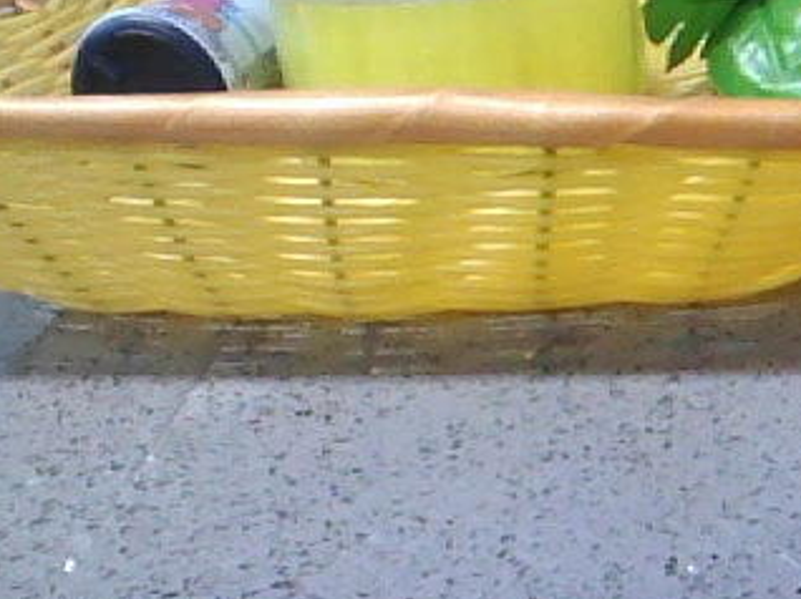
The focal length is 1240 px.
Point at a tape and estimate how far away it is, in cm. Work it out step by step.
Position in the image: (502, 6)
Edge pixels: (273, 8), (638, 8)
Size in the image = 638 - 273 = 365 px
Physical size ~ 10.4 cm
Distance = focal length * physical size / size in the image = 1240 * 10.4 / 365 = 35.3 cm
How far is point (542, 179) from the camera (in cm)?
25.5
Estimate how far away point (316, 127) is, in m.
0.245
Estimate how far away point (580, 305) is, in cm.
30.3
